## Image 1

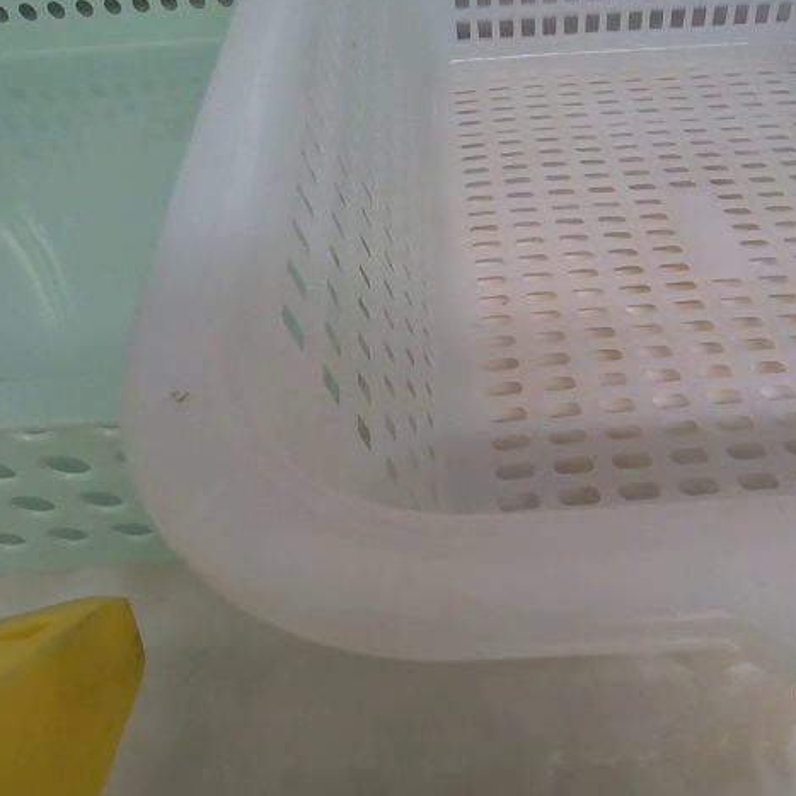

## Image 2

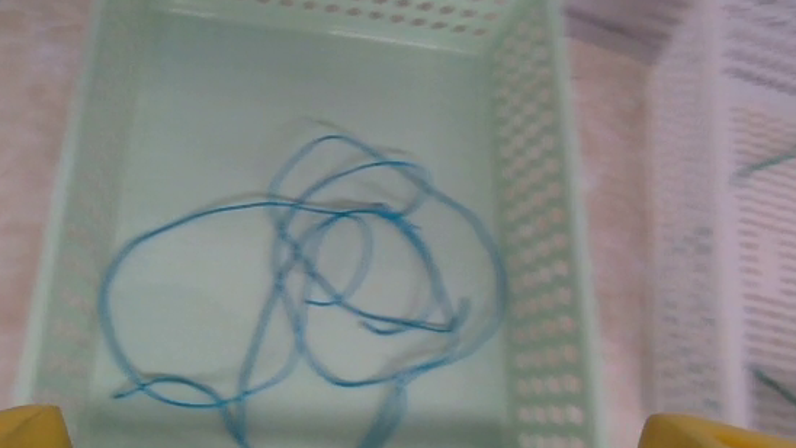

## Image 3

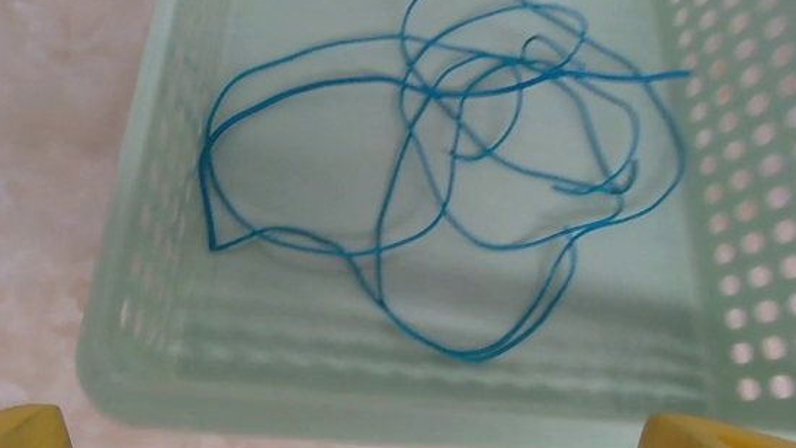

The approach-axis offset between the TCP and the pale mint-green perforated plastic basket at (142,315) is 3.1 inches.
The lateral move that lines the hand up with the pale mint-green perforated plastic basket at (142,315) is 2.6 inches to the left.
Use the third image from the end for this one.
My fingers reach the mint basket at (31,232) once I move 6.8 inches to the left, 0.5 inches up and 7.6 inches forward.
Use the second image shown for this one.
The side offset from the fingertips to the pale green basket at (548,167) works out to 4.3 inches to the right.
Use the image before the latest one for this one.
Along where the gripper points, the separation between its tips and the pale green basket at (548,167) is 9.2 inches.
